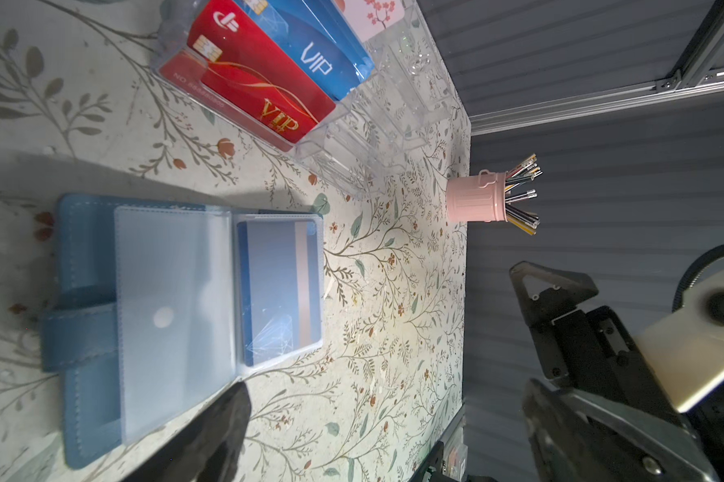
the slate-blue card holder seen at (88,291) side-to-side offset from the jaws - left by 5 in
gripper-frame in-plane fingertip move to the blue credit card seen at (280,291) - left by 3 in; down by 1 in
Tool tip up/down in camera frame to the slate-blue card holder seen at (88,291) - up
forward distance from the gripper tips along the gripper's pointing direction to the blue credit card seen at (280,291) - 4 in
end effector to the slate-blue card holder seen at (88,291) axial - 1 in
